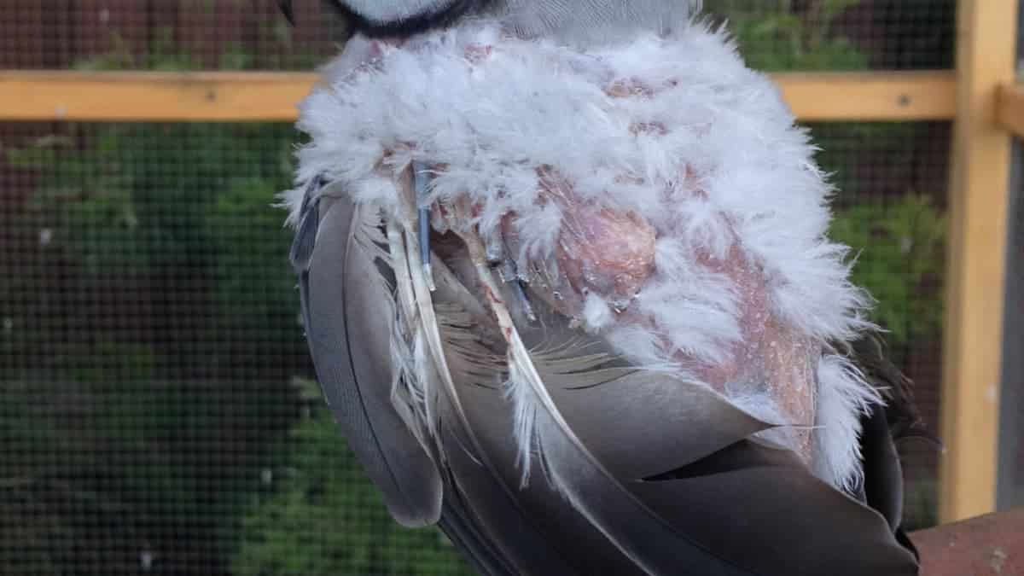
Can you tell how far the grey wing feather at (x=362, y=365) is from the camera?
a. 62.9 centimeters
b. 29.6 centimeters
b.

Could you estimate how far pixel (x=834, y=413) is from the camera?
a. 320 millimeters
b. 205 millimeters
a.

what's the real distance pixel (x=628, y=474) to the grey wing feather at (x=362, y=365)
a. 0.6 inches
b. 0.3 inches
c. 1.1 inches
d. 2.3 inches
d.

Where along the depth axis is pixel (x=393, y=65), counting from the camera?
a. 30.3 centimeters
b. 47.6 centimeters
a.

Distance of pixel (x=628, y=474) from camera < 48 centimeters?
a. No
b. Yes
b.

